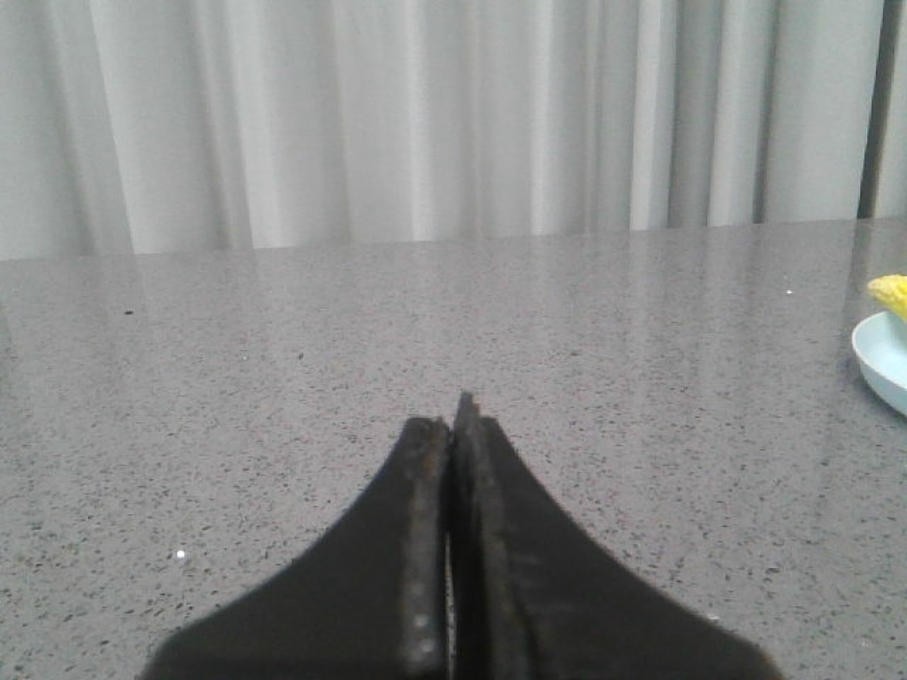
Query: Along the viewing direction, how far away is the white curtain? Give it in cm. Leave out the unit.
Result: 70.3
